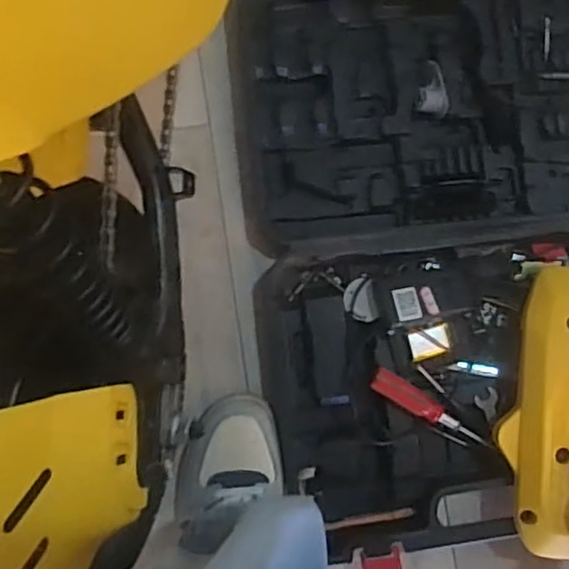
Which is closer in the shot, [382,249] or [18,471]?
[18,471]

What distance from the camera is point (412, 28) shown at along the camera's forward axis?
75.6 centimetres

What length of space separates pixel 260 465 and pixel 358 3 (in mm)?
513

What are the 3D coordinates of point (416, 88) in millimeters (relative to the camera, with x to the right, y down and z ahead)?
(153, -223, 752)

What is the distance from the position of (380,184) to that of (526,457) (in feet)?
1.105

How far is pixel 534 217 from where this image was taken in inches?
28.53

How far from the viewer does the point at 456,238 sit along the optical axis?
72.9 cm

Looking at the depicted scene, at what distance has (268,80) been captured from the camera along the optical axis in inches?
29.29

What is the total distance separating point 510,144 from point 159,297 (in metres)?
0.460

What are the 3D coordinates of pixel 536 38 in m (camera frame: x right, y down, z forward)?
(0.294, -0.286, 0.751)

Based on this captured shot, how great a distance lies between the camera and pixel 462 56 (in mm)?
756

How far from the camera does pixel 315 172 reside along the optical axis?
2.448 ft

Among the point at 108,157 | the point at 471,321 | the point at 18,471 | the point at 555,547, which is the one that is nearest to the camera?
the point at 18,471

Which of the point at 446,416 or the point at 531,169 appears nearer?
the point at 446,416

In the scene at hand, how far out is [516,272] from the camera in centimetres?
73.8

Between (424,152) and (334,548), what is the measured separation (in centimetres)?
44.3

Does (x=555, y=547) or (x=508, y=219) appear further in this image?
(x=508, y=219)

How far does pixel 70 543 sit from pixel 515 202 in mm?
565

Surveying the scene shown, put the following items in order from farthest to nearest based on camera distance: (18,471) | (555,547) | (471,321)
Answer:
(471,321)
(555,547)
(18,471)

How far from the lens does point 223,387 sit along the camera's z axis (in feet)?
2.440

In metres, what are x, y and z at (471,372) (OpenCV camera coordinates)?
(0.213, 0.099, 0.727)

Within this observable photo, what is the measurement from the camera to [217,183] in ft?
2.496

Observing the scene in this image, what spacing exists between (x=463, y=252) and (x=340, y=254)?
0.140m
